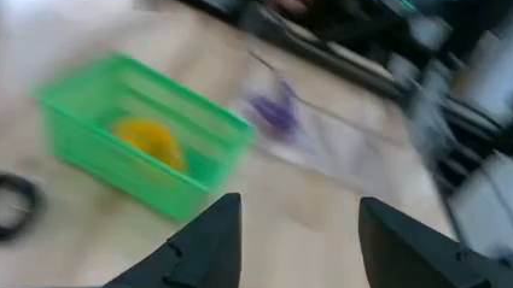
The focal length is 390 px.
Q: Should the TCP slide left or right to align with the small green basket @ column 112, row 90?
A: Left
Q: How far is the small green basket @ column 112, row 90 in front of your fingers, counting only the gripper's forward direction, in cm? A rough figure will do.
A: 29cm
